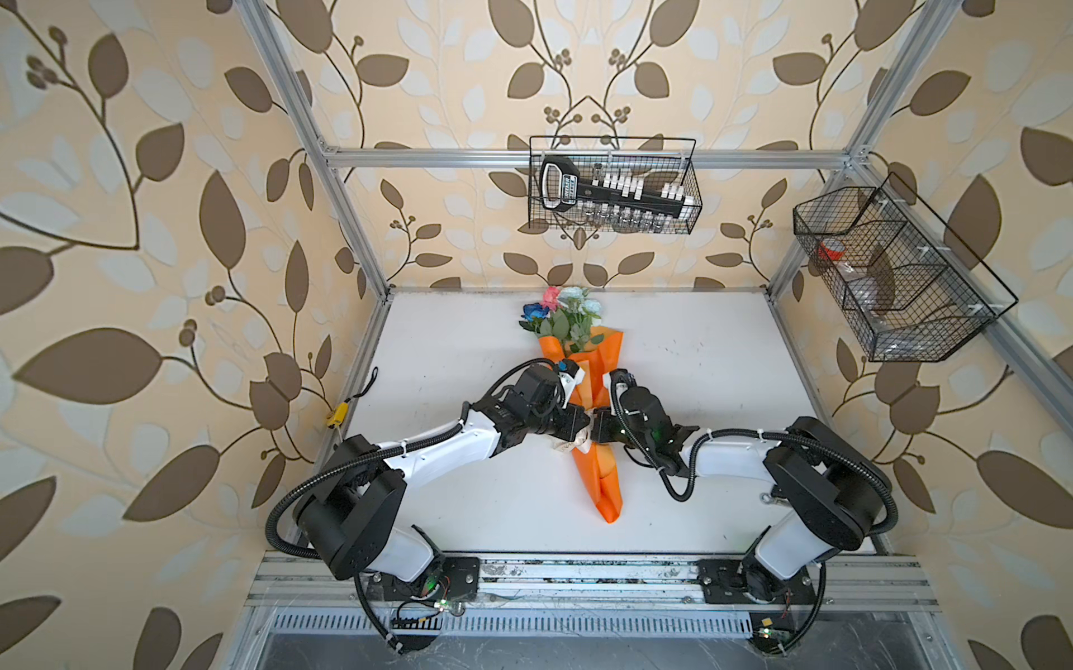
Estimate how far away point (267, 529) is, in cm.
41.3
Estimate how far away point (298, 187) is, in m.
0.894
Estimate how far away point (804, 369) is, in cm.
110.9
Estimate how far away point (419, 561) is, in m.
0.624
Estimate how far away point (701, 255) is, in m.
1.170
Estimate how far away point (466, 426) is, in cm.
58.0
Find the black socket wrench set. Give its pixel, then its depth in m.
(615, 195), 0.857 m
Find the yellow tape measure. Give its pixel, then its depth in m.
(339, 415), 0.991 m
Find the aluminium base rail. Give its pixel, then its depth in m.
(520, 598), 0.741 m
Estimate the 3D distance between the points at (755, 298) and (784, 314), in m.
0.103
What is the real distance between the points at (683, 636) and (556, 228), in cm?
93.8
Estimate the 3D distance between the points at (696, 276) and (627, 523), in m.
0.739
